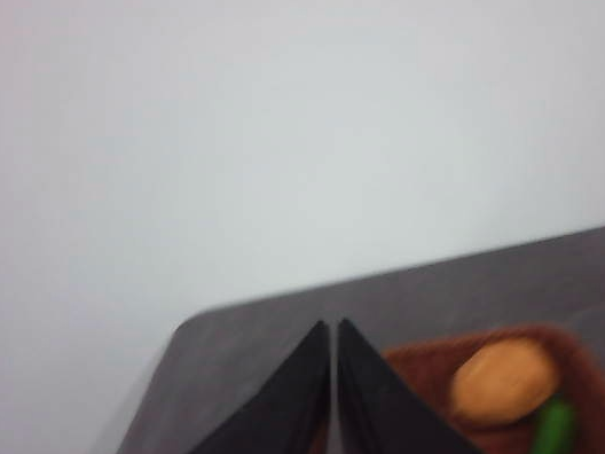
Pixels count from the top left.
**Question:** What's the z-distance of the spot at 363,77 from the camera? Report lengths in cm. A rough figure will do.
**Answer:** Looks like 71 cm.

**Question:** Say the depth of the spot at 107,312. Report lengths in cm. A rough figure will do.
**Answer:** Around 82 cm.

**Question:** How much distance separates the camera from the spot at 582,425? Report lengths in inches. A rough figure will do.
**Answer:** It's about 16 in away.

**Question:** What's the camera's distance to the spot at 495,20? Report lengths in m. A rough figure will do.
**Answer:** It's 0.68 m away.

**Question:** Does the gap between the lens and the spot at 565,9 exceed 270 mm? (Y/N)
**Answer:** Y

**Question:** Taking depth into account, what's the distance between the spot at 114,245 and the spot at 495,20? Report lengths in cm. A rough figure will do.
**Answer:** Estimated: 62 cm.

